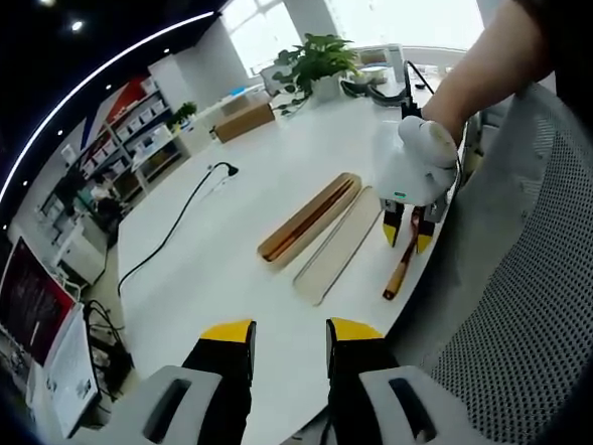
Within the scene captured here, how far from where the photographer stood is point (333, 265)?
1.017ft

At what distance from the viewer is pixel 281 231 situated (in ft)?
1.22

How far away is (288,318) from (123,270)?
0.63 meters

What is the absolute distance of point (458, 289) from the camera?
210 millimetres

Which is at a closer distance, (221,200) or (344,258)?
(344,258)

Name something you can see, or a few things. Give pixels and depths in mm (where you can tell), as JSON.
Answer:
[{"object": "black cable", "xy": [175, 220]}, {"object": "spoon", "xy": [397, 273], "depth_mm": 259}, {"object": "lid", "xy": [336, 246], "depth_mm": 332}, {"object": "potted plant", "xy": [316, 59], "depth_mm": 760}]

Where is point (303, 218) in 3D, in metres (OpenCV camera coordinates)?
(0.013, -0.006, 0.384)

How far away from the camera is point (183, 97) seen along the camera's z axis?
4.13 metres

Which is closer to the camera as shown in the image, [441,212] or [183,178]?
[441,212]

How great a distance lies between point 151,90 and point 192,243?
5741 millimetres

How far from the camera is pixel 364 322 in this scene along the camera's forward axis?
0.774 feet

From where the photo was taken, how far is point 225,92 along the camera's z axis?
436.0 centimetres

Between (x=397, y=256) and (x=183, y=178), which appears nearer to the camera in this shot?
(x=397, y=256)

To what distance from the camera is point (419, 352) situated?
182 millimetres

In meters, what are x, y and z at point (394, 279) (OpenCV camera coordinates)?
(0.129, 0.075, 0.254)

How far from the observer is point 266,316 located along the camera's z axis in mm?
288

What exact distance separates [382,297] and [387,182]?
160 mm

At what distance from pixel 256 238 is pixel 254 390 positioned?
0.28 meters
